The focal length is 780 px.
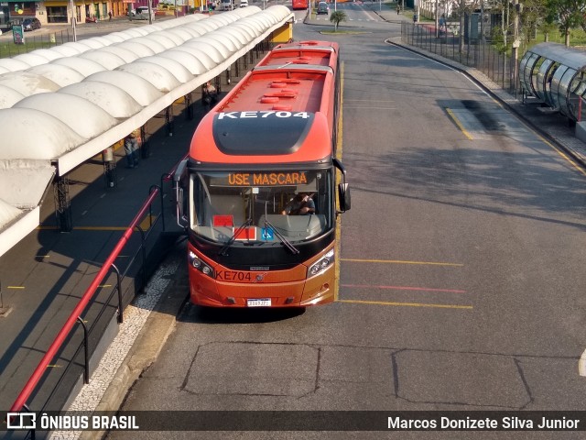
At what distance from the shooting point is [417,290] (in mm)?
14672

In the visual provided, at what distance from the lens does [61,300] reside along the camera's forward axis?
47.1 feet

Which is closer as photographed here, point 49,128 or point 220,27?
point 49,128

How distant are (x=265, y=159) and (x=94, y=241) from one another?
696 centimetres

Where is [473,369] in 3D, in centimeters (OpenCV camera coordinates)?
(267, 221, 1154)

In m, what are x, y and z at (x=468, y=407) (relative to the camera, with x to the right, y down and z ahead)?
(2.34, 2.50, 10.45)

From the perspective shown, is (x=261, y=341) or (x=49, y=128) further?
(x=49, y=128)

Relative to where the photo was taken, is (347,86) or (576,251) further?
(347,86)

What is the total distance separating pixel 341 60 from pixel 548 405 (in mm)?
45699

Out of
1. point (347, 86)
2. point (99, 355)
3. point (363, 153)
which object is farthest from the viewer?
point (347, 86)

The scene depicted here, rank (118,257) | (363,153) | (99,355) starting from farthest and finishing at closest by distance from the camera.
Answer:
(363,153) → (118,257) → (99,355)

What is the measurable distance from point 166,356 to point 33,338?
7.82ft

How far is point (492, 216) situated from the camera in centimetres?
1933

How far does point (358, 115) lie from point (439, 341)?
21.9 m

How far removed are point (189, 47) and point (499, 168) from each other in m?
15.0

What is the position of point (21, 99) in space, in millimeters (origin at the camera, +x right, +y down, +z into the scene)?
(-7225, -3204, 20828)

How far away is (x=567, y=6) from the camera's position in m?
44.0

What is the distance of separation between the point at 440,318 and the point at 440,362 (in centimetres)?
174

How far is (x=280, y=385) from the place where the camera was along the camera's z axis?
1106cm

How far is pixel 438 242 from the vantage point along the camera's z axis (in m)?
17.4

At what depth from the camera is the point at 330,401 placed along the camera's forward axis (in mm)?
10586

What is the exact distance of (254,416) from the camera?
10227 mm

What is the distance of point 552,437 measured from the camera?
9773mm
